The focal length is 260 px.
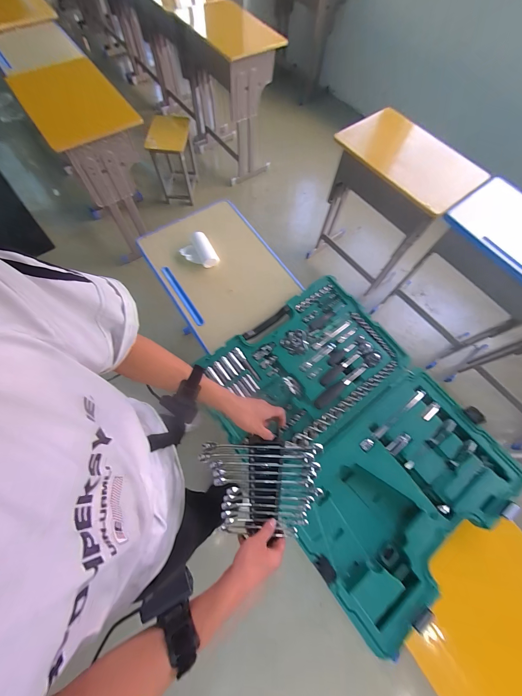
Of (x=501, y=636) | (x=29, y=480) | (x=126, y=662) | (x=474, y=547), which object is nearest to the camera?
(x=29, y=480)

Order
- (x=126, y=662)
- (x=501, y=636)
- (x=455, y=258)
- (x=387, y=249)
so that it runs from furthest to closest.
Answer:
(x=387, y=249) → (x=455, y=258) → (x=501, y=636) → (x=126, y=662)

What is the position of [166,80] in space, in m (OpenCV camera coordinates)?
(-0.733, -2.061, 2.026)

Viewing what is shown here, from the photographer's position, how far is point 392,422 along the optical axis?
70.2 centimetres

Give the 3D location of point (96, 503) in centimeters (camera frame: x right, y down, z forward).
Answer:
(-16.7, 15.8, 26.7)

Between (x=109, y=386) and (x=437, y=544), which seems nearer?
(x=109, y=386)

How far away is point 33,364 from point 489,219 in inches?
71.70

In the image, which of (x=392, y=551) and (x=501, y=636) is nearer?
(x=392, y=551)

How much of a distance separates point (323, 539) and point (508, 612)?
0.647 meters

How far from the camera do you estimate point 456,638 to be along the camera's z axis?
0.754 metres

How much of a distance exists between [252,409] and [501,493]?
665 mm

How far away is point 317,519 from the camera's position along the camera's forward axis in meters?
0.630

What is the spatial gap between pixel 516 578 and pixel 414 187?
1.585 metres

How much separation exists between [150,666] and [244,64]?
2.360 meters

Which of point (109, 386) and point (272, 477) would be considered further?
point (272, 477)

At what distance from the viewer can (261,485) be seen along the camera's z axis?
1.677ft

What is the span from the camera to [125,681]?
31.8cm

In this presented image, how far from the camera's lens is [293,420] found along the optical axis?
27.37 inches

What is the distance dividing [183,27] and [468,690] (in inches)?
120.10

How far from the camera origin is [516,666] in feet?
2.192

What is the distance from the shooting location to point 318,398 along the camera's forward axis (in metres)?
0.711

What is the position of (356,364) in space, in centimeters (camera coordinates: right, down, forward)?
(27.3, 4.6, 75.0)

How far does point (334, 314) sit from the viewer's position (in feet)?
2.630
